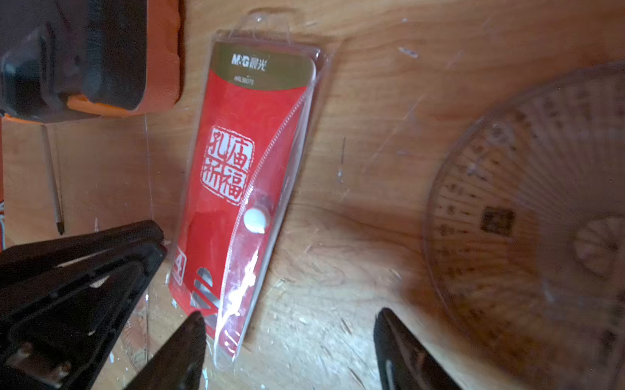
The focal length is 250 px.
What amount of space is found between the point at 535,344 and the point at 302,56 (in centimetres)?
13.6

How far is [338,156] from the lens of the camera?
12.0 cm

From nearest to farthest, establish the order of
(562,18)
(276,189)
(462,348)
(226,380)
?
(562,18) < (462,348) < (276,189) < (226,380)

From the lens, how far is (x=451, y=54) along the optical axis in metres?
0.096

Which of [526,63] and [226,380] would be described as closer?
[526,63]

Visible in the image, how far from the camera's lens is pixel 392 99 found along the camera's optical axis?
0.107 m

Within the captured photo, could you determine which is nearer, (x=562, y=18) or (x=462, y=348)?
(x=562, y=18)

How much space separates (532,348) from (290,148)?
0.368 ft

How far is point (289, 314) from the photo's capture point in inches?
5.53

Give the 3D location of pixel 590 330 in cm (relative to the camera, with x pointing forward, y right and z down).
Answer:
(8.6, 8.3, 3.8)

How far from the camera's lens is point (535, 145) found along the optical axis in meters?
0.087

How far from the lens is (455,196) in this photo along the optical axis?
0.325ft

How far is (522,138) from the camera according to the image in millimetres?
89

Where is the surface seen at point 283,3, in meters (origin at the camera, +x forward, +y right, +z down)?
(0.128, -0.016, -0.095)

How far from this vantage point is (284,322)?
0.468ft

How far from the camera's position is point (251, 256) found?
0.136 meters

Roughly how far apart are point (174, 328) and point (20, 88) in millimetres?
255

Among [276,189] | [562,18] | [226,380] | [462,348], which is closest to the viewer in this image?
[562,18]

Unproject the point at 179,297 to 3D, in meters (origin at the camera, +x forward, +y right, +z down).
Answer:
(0.173, -0.093, 0.066)

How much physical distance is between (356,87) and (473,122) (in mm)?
47

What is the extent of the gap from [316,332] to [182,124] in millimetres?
154

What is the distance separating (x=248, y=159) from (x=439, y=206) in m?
0.091
